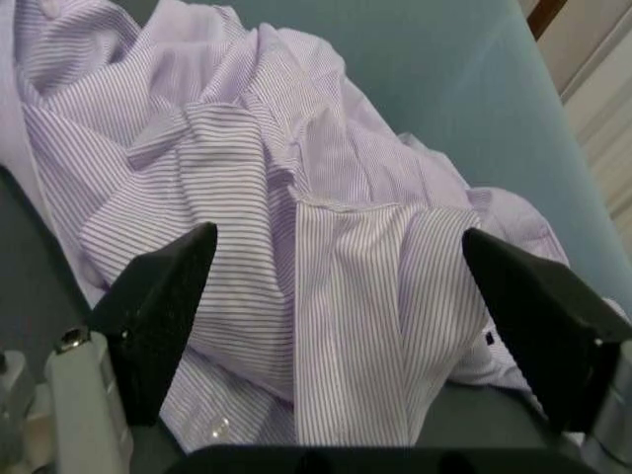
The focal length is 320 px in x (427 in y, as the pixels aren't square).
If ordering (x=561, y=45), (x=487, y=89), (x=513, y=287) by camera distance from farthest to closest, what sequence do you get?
(x=561, y=45), (x=487, y=89), (x=513, y=287)

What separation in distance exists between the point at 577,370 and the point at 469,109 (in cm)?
74.5

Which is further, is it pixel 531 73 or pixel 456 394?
pixel 531 73

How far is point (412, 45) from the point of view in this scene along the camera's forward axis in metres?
0.65

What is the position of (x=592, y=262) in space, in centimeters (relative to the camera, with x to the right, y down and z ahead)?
(45.5, 2.8, 51.6)

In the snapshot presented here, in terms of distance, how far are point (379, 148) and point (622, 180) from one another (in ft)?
3.23

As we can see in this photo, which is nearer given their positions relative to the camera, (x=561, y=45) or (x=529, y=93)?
(x=529, y=93)

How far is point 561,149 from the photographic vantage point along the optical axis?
22.74 inches

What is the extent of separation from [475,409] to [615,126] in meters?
1.00

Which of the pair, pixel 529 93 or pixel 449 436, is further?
pixel 529 93

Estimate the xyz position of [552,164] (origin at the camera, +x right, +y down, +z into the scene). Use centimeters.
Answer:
(44.1, -10.3, 58.3)

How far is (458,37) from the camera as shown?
68.0 centimetres

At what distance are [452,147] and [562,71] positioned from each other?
60.9 centimetres

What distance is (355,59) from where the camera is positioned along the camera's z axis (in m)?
0.63

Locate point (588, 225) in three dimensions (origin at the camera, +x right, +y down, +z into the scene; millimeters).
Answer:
(459, -17, 528)

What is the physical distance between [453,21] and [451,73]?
0.300 feet

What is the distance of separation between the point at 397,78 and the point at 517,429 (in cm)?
54.3

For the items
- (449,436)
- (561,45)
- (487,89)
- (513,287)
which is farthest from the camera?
(561,45)

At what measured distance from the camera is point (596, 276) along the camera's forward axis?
0.51m

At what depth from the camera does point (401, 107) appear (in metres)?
0.73

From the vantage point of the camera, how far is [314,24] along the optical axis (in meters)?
0.57

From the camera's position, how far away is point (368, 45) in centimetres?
62.5

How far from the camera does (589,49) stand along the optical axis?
1001 mm
